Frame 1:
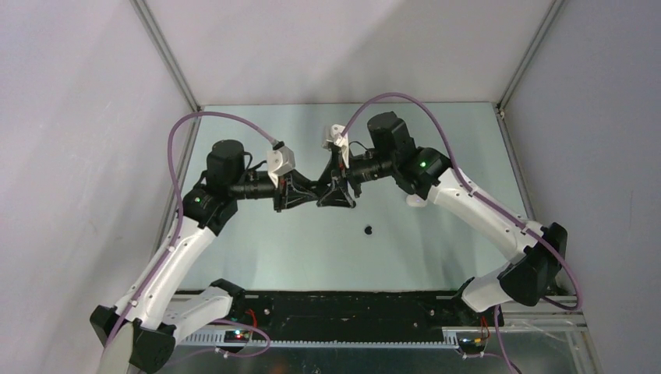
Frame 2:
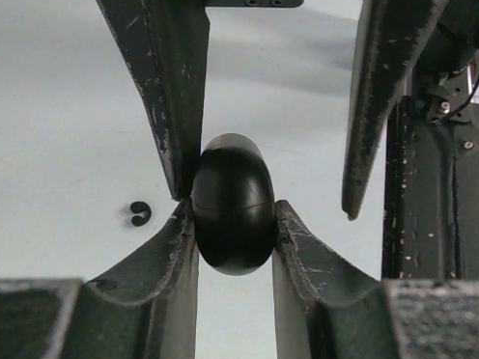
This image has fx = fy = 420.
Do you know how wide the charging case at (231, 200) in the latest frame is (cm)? 2.3 cm
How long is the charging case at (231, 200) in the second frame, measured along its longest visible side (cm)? 4.4 cm
